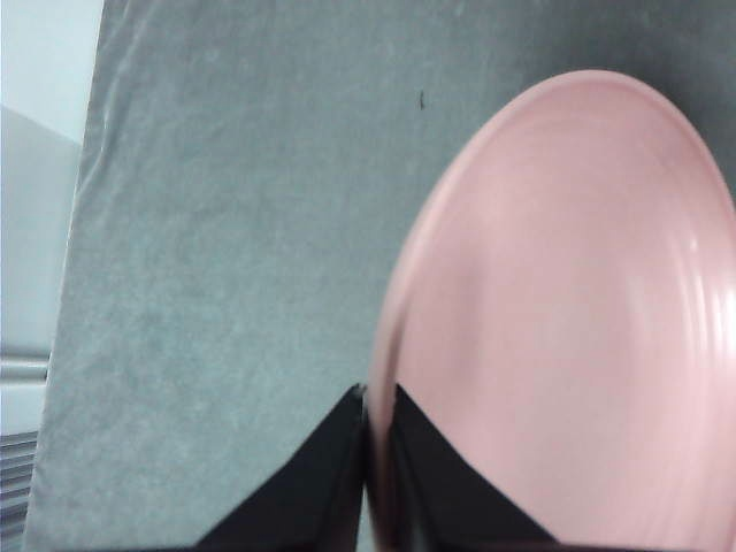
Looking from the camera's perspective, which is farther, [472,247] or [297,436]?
[297,436]

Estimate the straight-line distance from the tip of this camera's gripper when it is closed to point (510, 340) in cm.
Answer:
6.8

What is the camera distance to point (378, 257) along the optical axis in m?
0.431

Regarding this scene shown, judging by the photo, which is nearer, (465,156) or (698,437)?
(465,156)

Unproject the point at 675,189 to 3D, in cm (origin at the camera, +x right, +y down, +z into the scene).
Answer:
(12.0, -3.5, 21.2)

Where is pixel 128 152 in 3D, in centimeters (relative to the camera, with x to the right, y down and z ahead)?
(-24.9, -12.5, 52.6)

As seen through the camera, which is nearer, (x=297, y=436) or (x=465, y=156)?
(x=465, y=156)

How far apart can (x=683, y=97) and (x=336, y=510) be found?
41.9cm

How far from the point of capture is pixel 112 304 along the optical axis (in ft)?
1.637

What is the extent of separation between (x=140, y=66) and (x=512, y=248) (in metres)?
0.512

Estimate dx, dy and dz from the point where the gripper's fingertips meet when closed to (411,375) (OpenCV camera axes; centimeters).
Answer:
(0.9, -0.1, 2.5)

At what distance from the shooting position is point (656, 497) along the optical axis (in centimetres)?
20.2

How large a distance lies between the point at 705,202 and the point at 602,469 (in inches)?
4.71

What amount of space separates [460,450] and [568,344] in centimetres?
5.8

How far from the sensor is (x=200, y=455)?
1.461 ft

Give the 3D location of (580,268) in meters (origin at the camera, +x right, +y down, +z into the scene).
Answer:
(0.074, -0.003, 0.190)

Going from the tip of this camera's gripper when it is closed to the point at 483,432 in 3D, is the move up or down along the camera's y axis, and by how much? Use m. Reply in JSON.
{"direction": "down", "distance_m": 0.020}

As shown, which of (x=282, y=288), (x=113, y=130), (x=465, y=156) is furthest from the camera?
(x=113, y=130)

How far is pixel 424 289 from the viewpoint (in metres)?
0.153

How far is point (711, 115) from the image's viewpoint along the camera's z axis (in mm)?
379

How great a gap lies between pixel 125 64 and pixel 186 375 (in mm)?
332

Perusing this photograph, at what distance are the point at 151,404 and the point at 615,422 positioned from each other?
1.320 feet

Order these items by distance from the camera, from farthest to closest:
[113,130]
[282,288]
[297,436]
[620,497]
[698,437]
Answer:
[113,130], [282,288], [297,436], [698,437], [620,497]

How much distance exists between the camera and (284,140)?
47.7 centimetres

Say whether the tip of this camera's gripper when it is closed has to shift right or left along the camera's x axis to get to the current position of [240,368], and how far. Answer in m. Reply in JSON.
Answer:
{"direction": "left", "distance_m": 0.118}

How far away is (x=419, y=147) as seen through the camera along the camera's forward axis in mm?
438

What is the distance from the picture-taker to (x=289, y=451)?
0.424m
